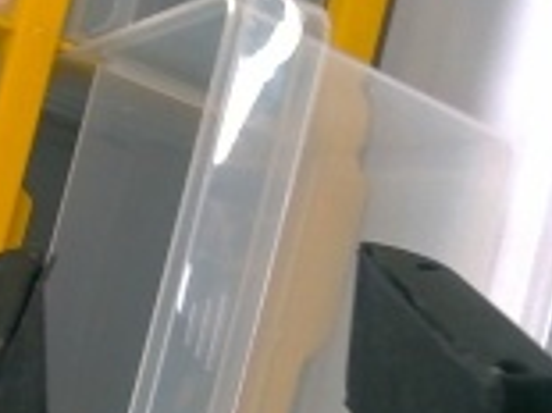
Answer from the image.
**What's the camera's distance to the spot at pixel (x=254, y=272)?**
~5 in

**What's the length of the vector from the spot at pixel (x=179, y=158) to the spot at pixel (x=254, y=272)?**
~4 in

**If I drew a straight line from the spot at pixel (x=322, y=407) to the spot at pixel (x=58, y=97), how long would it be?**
~5 in

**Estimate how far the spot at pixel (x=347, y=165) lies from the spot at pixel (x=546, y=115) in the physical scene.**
~2 in

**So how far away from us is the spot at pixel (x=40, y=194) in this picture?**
~8 in

